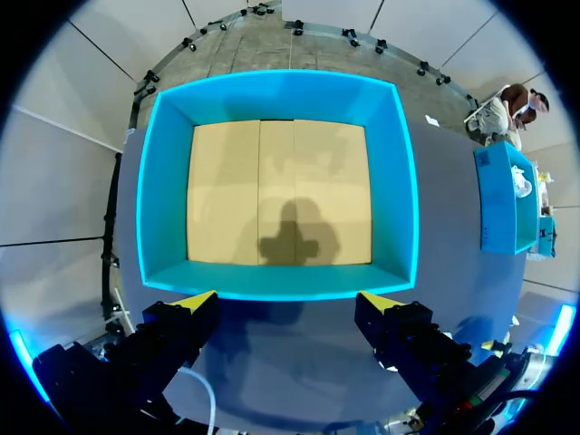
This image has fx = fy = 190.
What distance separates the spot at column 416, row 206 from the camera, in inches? 8.1in.
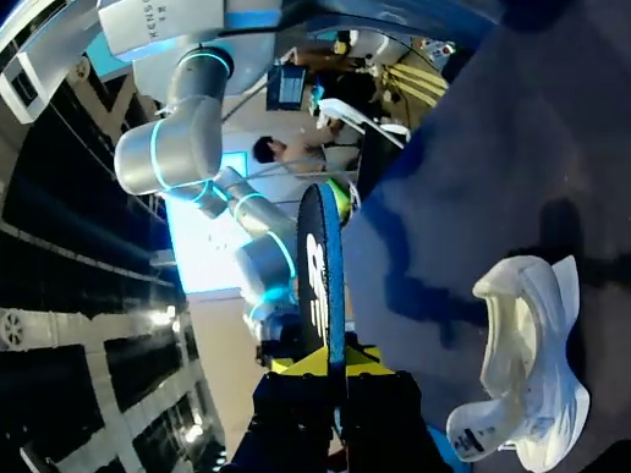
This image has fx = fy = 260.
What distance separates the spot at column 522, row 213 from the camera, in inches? 9.6in.
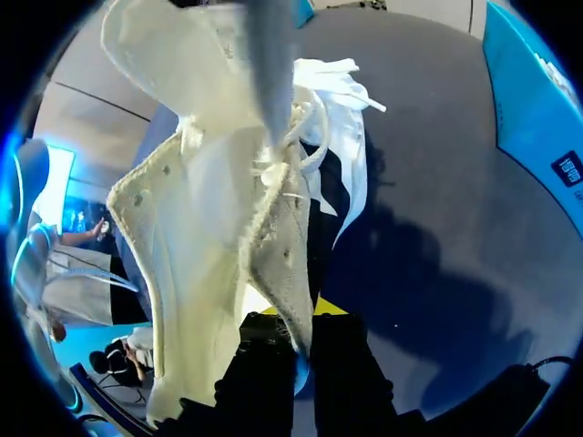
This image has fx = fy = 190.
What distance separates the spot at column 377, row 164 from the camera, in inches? 7.5in.
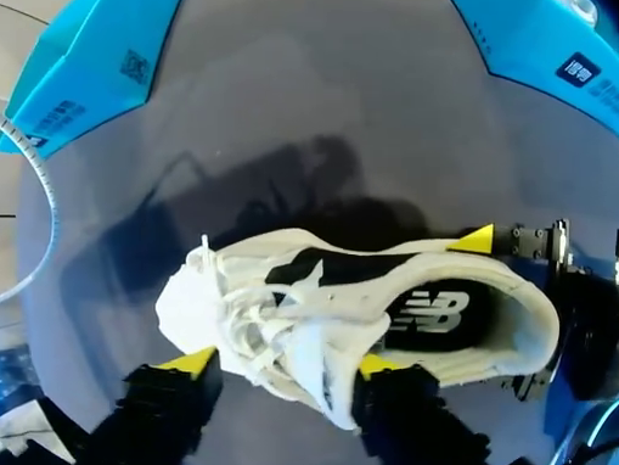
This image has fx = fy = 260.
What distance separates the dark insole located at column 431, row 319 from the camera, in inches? 6.4in.
